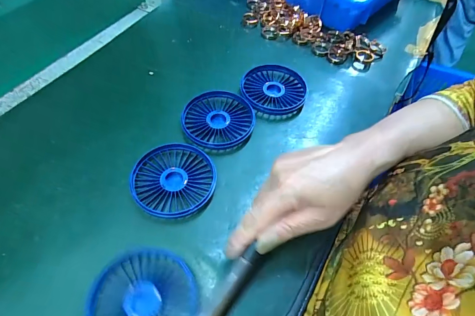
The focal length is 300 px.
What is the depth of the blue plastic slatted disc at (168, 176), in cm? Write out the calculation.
Opposite edges: (129, 181), (216, 181)
Physical span ~ 9.3 cm
Span in the image = 216 - 129 = 87 px
Distance = focal length * physical span / span in the image = 300 * 9.3 / 87 = 32.1 cm
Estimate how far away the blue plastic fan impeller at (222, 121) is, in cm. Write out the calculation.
Opposite edges: (181, 121), (255, 121)
Physical span ~ 9.1 cm
Span in the image = 255 - 181 = 74 px
Distance = focal length * physical span / span in the image = 300 * 9.1 / 74 = 36.9 cm
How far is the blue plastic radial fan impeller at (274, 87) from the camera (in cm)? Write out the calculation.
Opposite edges: (240, 91), (307, 91)
Physical span ~ 9.1 cm
Span in the image = 307 - 240 = 67 px
Distance = focal length * physical span / span in the image = 300 * 9.1 / 67 = 40.7 cm
